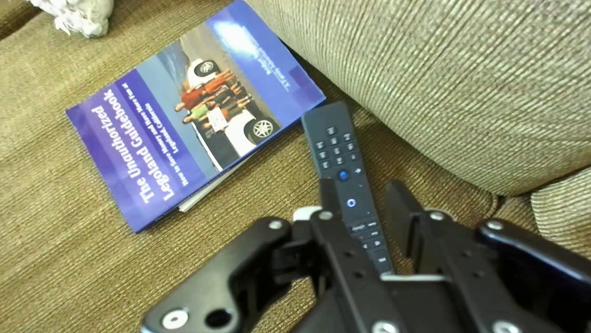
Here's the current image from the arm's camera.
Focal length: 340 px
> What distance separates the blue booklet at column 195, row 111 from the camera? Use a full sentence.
Judging by eye, the blue booklet at column 195, row 111 is 34.9cm from the camera.
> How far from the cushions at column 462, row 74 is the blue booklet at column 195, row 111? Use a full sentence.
The distance separating the blue booklet at column 195, row 111 and the cushions at column 462, row 74 is roughly 25.0cm.
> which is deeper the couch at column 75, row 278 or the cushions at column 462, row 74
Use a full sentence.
Between the couch at column 75, row 278 and the cushions at column 462, row 74, the more distant from the lens is the couch.
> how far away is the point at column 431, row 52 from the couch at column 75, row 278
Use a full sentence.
Measured point to point, the couch at column 75, row 278 and the point at column 431, row 52 are 37.0cm apart.
